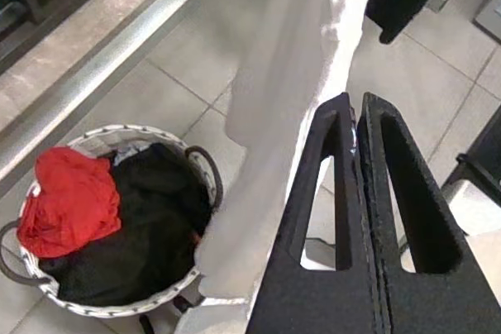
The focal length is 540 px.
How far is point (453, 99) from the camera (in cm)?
166.3
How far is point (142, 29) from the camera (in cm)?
138.7
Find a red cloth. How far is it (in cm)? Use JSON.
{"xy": [69, 211], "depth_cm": 98.0}
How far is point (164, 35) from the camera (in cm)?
154.0
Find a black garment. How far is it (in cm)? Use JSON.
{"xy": [150, 235], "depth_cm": 104.0}
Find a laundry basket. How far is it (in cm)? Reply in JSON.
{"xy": [50, 287], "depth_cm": 96.8}
